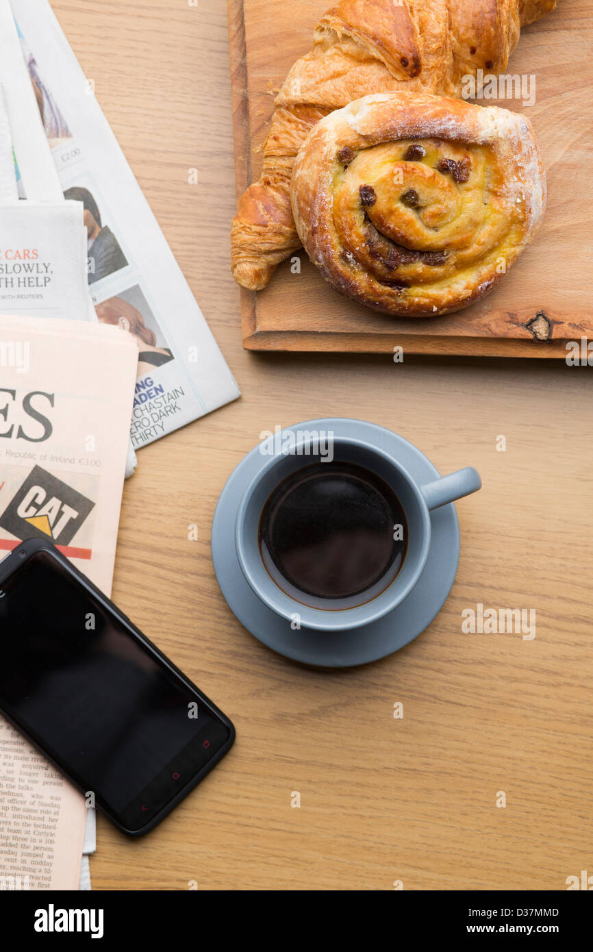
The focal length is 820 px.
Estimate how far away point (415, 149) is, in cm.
39.3
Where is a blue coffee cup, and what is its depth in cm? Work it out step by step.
Location: (370, 461)
Edge pixels: (239, 561), (477, 473)
Apparent size = sqrt((477 - 239)**2 + (561 - 473)**2) = 254 px
Physical size ~ 11.8 cm
Distance = focal length * physical size / apparent size = 820 * 11.8 / 254 = 38.1 cm
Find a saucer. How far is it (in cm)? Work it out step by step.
Location: (366, 635)
Edge pixels: (221, 590), (459, 540)
Apparent size = sqrt((459 - 221)**2 + (590 - 540)**2) = 243 px
Physical size ~ 12.7 cm
Distance = focal length * physical size / apparent size = 820 * 12.7 / 243 = 42.9 cm
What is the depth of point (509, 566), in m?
0.454
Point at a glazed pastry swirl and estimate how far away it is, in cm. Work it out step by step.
Location: (418, 199)
Edge pixels: (294, 212), (544, 185)
Apparent size = sqrt((544 - 294)**2 + (212 - 185)**2) = 251 px
Physical size ~ 12.2 cm
Distance = focal length * physical size / apparent size = 820 * 12.2 / 251 = 39.9 cm
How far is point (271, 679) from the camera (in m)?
0.447
